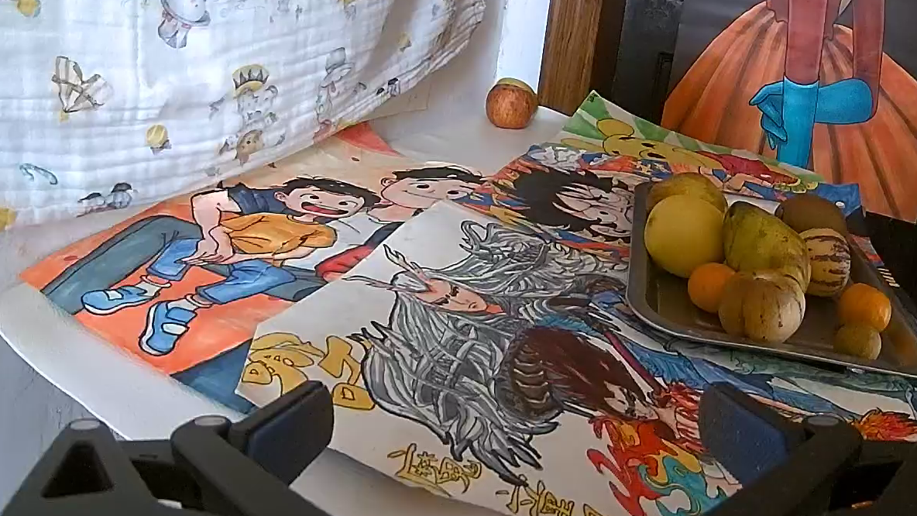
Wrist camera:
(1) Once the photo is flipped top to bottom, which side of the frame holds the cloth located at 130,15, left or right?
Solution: Left
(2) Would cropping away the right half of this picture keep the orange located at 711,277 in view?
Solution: No
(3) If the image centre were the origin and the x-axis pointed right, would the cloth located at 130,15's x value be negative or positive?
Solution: Negative
